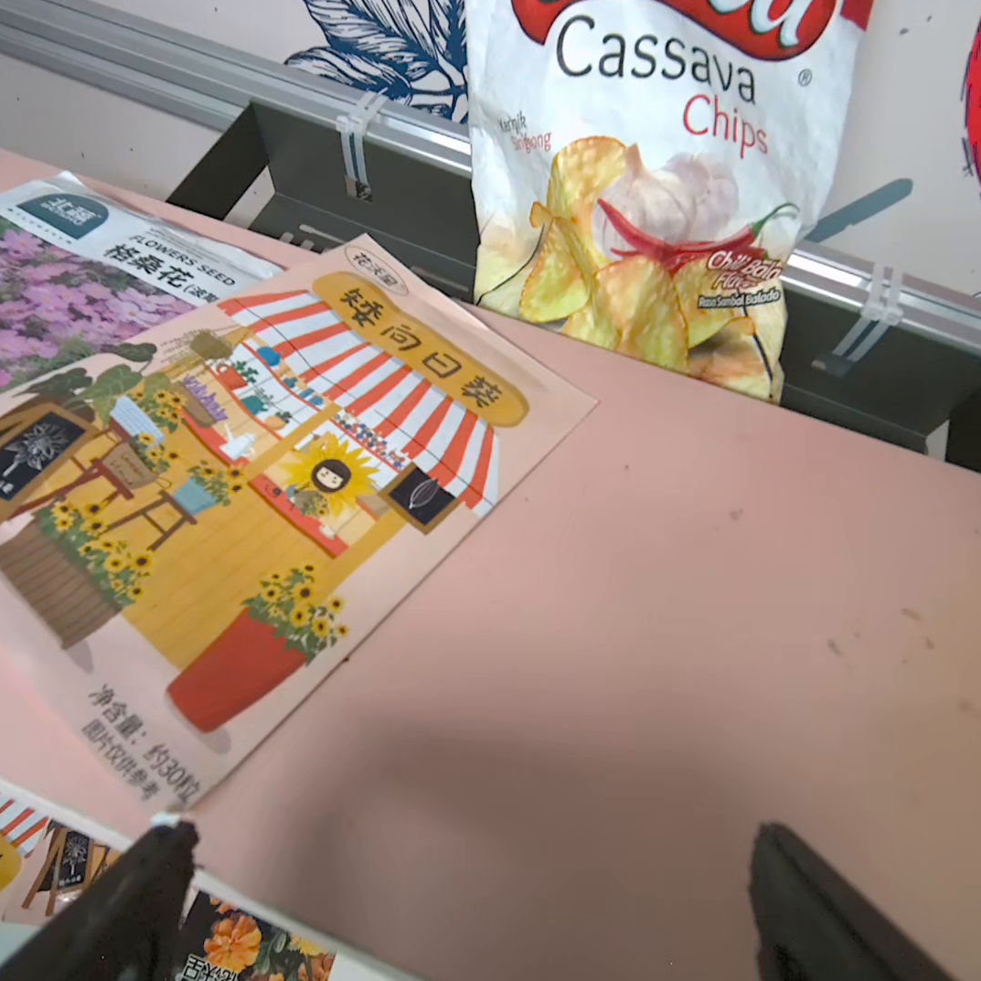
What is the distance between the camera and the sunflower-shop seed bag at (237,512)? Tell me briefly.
Around 15.8 cm.
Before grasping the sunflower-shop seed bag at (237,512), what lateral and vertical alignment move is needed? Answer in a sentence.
Shift it 5.9 cm to the left and 1.5 cm up.
